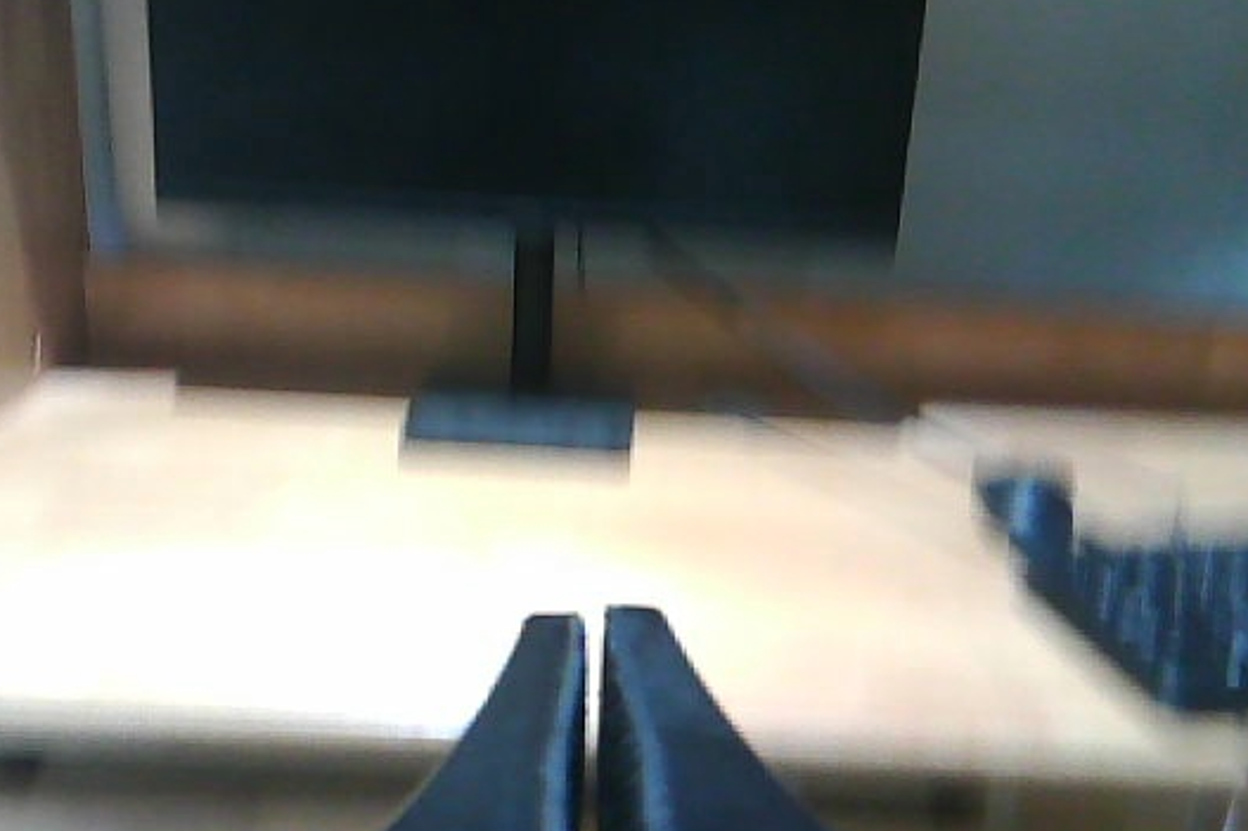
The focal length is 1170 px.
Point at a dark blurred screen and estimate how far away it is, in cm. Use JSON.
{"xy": [522, 41], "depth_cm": 86.2}
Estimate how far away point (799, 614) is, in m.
0.706
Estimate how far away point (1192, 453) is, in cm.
101.9
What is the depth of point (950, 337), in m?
1.079
